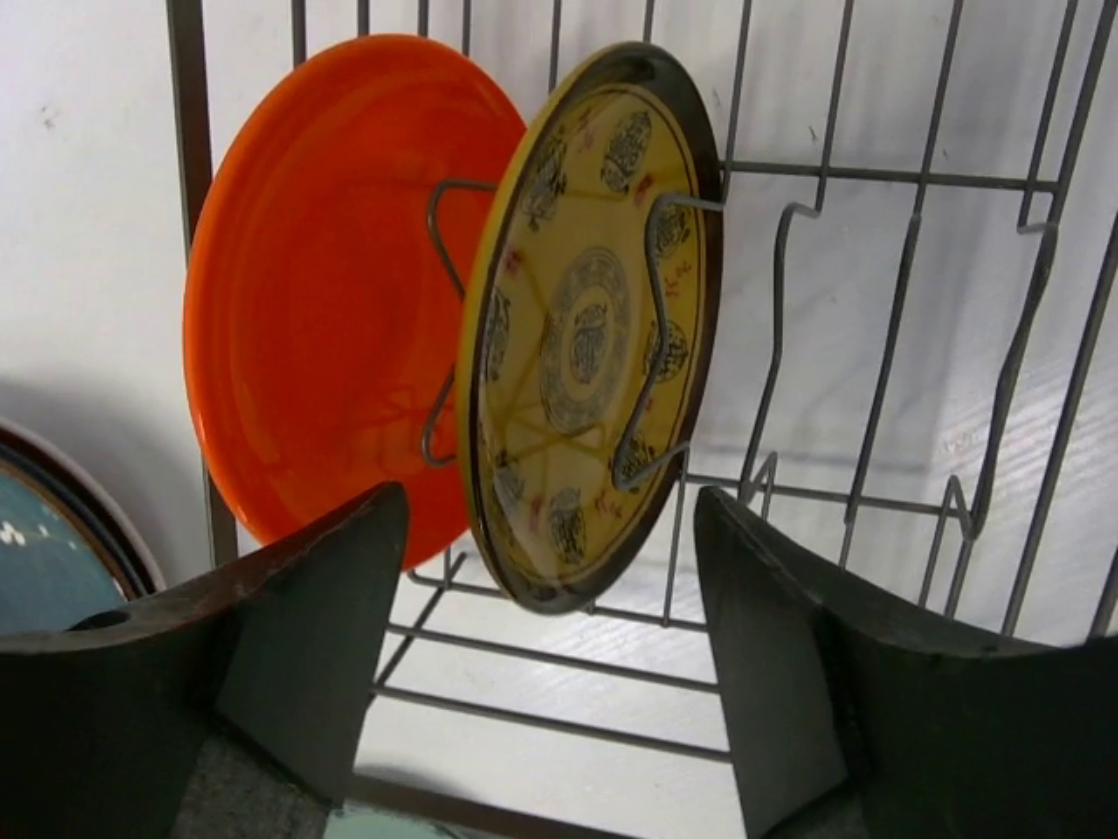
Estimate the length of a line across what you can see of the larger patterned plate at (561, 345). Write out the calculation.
Actual size ~ 13.9 cm
Edge pixels: (546, 613), (631, 44)
Size in the image = sqrt((631 - 546)**2 + (613 - 44)**2) = 575 px
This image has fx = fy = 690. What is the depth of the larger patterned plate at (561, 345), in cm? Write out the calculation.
Distance = focal length * actual size / size in the image = 690 * 13.9 / 575 = 16.7 cm
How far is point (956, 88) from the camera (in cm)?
21.7
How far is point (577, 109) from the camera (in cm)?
15.5
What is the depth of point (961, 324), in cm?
23.4
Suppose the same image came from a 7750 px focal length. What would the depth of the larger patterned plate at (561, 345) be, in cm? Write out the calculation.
Distance = focal length * actual size / size in the image = 7750 * 13.9 / 575 = 187.3 cm
